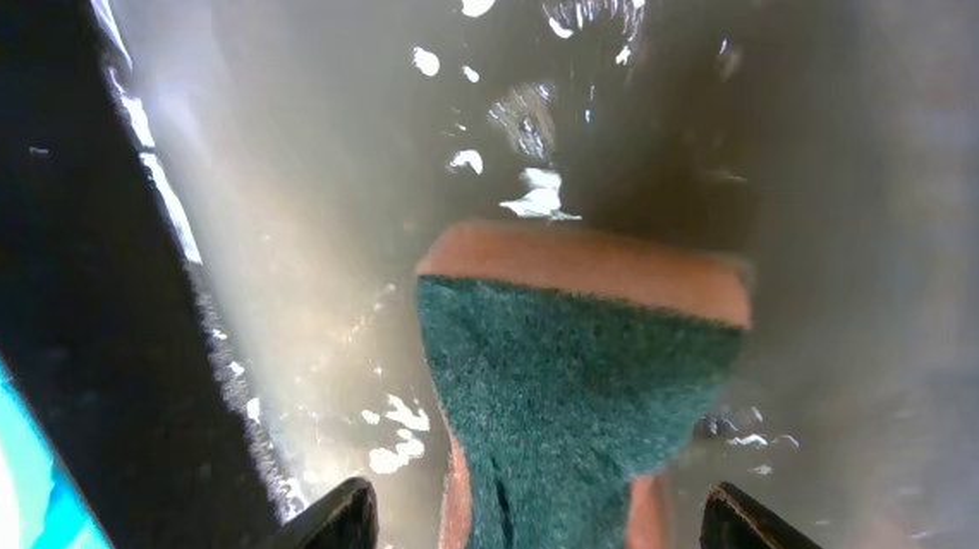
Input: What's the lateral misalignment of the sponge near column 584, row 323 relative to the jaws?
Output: 0.8 cm right
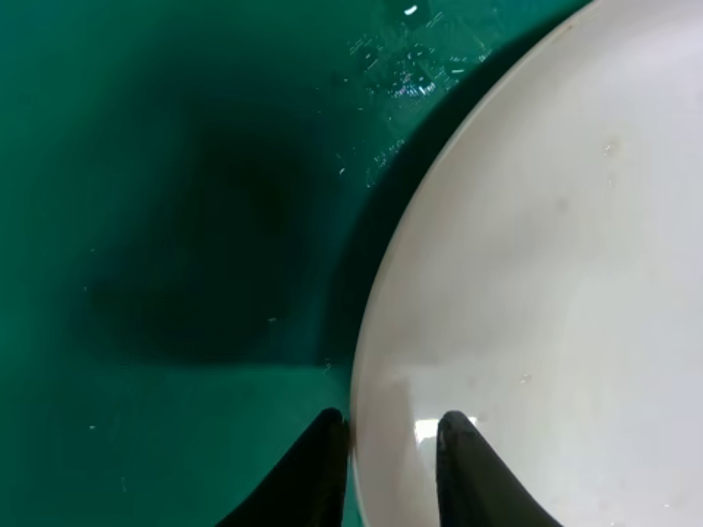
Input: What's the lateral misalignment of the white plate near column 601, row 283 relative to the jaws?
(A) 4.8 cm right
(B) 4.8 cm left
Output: (A)
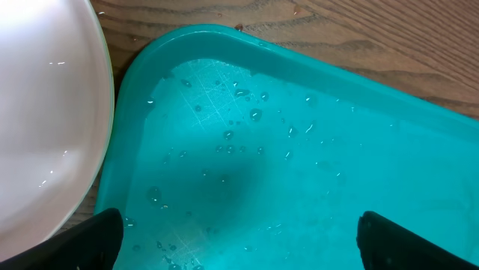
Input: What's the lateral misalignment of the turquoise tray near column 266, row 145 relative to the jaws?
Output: 1.8 cm right
